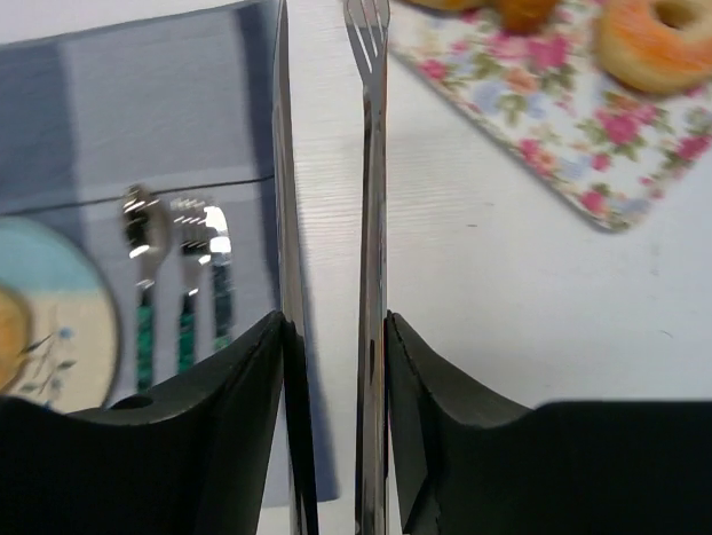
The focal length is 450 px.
direct distance the floral tray at 537,116–the doughnut at 663,37	95mm
the point at 620,315 depth	347mm
farther target (the doughnut at 663,37, the point at 73,181)	The point at 73,181
